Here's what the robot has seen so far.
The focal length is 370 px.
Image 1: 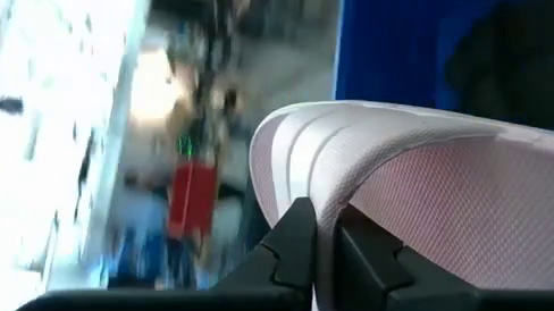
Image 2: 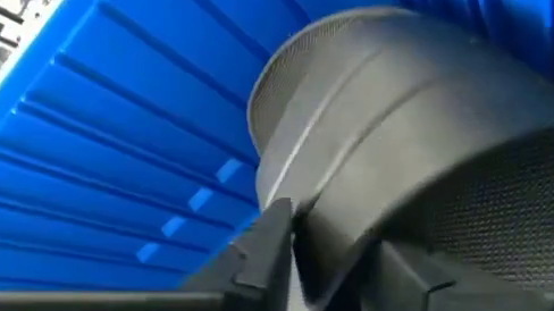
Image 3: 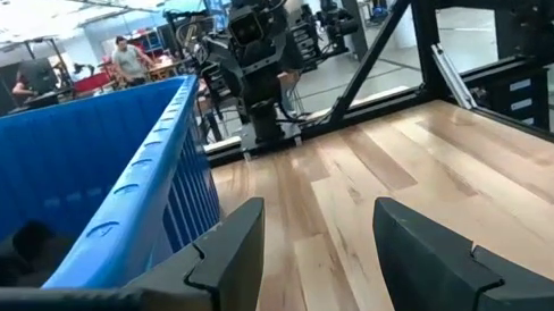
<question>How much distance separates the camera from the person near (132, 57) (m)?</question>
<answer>That's 5.64 m.</answer>
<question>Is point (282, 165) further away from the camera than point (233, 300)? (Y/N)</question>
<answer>Y</answer>
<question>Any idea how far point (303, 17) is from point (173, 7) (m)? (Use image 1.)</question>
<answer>Roughly 1.29 m.</answer>
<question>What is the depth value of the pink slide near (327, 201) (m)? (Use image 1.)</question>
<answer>The depth is 0.09 m.</answer>
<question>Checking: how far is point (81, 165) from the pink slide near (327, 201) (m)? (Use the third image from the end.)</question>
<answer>3.92 m</answer>
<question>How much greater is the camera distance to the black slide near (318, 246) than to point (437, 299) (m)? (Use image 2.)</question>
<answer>That's about 0.04 m.</answer>
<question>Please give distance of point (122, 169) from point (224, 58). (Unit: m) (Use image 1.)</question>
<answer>Close to 1.49 m.</answer>
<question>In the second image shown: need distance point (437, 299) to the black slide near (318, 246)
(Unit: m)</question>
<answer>Looks like 0.04 m.</answer>
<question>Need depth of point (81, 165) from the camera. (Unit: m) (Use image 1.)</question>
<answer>Around 3.54 m.</answer>
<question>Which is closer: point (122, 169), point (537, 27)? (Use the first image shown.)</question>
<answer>That would be point (537, 27).</answer>
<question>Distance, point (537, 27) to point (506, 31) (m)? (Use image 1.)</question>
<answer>That's roughly 0.04 m.</answer>
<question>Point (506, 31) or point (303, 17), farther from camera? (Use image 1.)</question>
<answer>The farther one is point (303, 17).</answer>
